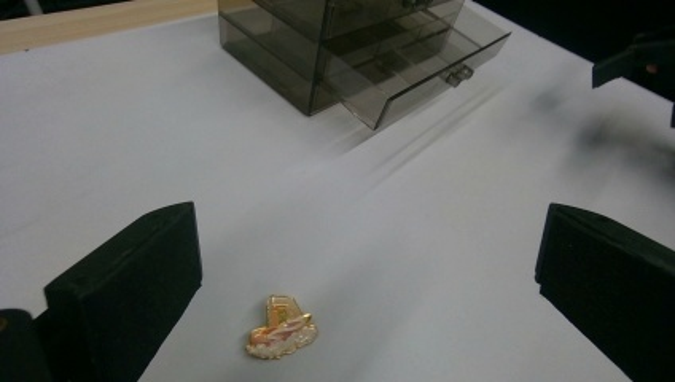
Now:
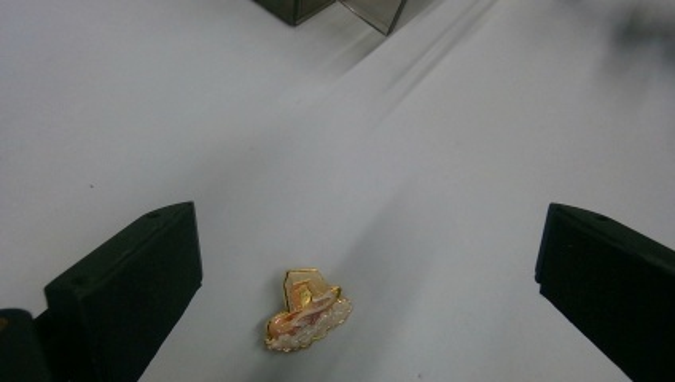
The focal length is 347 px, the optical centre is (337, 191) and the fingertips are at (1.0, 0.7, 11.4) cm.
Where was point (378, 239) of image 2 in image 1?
[356, 279]
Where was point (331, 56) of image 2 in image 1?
[334, 141]
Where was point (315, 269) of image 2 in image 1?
[293, 297]
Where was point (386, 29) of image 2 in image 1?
[373, 125]
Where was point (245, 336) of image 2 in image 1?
[233, 342]
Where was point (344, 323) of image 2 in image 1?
[311, 345]
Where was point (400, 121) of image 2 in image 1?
[382, 194]
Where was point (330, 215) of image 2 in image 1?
[312, 259]
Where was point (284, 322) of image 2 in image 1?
[262, 334]
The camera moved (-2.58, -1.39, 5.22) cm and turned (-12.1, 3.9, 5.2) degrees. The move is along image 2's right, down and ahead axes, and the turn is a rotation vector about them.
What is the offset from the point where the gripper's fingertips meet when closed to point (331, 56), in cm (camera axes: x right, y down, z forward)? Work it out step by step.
Same point in image 1: (334, 141)
Lens distortion: small
Without the rotation = (334, 141) rotated by (12.1, -3.9, -5.2) degrees = (301, 64)
Parallax in x = 301 - 331 = -30 px
Pixels from centre = 301 - 337 = -36 px
Depth = (focal length * move right - pixels from centre * move ahead) / parallax = (347 * (-2.58) - (-36) * 5.22) / (-30) = (-895.26 - (-187.92)) / (-30) = -707.34 / (-30) = 23.6 cm
Right of the camera = (x - centre x) * depth / focal length = (331 - 337) * 23.6 / 347 = -0.4 cm
Down from the camera = (y - centre y) * depth / focal length = (56 - 191) * 23.6 / 347 = -9.2 cm
From the fingertips = (right, down, depth) - fingertips = (-0.4, -9.2, 23.6) - (1.0, 0.7, 11.4) = (-1.4, -9.9, 12.2) cm
Between the fingers? no
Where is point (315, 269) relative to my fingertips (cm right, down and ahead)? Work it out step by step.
Same point in image 1: (293, 297)
Lens distortion: small
Without the rotation = (293, 297) rotated by (12.1, -3.9, -5.2) degrees = (277, 226)
Parallax in y = 226 - 269 = -43 px
Pixels from centre = 226 - 191 = 35 px
Depth = (focal length * move down - pixels from centre * move ahead) / parallax = (347 * (-1.39) - 35 * 5.22) / (-43) = (-482.33 - 182.7) / (-43) = -665.03 / (-43) = 15.5 cm
Right of the camera = (x - centre x) * depth / focal length = (315 - 337) * 15.5 / 347 = -1.0 cm
Down from the camera = (y - centre y) * depth / focal length = (269 - 191) * 15.5 / 347 = 3.5 cm
From the fingertips = (right, down, depth) - fingertips = (-1.0, 3.5, 15.5) - (1.0, 0.7, 11.4) = (-2.0, 2.8, 4.1) cm
Between the fingers? no
